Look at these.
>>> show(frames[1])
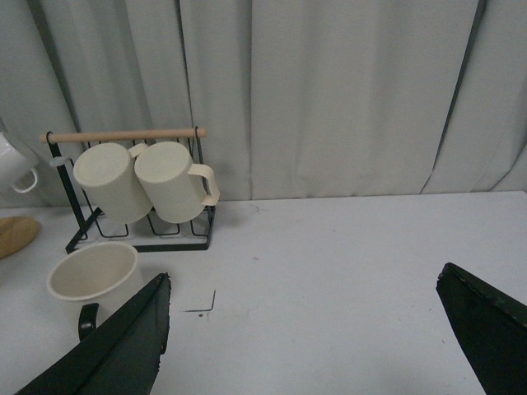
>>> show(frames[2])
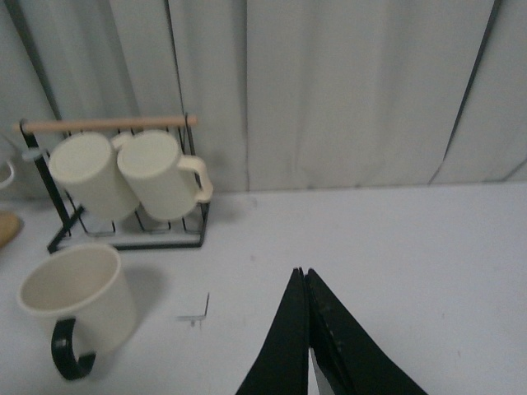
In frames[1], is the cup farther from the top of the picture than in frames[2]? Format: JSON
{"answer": "no"}

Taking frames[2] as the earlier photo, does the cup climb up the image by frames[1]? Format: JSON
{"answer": "yes"}

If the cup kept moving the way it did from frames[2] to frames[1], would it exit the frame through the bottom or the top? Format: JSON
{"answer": "the top"}

